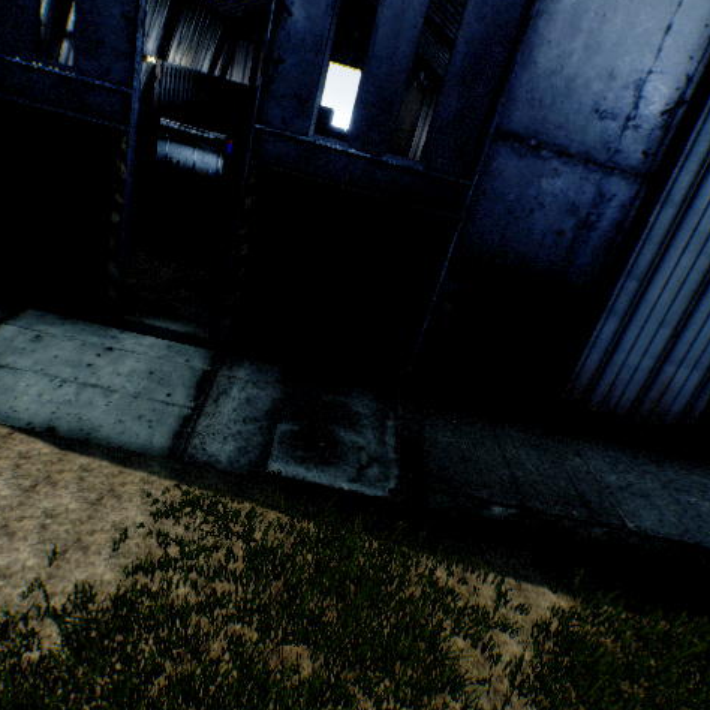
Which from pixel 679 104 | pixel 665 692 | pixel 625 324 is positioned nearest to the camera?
pixel 665 692

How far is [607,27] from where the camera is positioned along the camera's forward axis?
849 centimetres

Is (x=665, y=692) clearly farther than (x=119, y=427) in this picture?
No

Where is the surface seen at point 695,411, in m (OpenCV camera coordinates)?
(8.58, 1.35, 12.27)

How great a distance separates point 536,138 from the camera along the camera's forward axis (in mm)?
9375

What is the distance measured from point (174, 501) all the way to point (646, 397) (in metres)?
11.1

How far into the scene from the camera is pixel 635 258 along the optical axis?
1050 cm

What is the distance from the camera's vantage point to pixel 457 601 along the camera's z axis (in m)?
7.84

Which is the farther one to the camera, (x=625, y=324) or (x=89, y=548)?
(x=625, y=324)

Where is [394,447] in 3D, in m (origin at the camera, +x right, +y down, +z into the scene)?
(0.83, 1.86, 10.15)

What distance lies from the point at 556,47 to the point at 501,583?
966 cm

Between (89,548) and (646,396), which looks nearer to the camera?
(89,548)

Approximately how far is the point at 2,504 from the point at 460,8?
31.9 metres

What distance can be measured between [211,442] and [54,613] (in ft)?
12.3

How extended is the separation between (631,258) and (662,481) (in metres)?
5.16

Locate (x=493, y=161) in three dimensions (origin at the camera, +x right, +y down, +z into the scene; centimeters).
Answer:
(286, -402, 958)

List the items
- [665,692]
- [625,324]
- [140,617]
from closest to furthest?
1. [140,617]
2. [665,692]
3. [625,324]

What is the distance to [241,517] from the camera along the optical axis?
8.15 m

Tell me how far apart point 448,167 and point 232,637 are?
8725 mm

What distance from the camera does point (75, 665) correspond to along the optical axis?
17.9 ft

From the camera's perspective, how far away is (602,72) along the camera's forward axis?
29.0 ft

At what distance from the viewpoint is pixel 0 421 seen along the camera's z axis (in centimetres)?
855

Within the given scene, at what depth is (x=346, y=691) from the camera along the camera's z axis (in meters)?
6.28
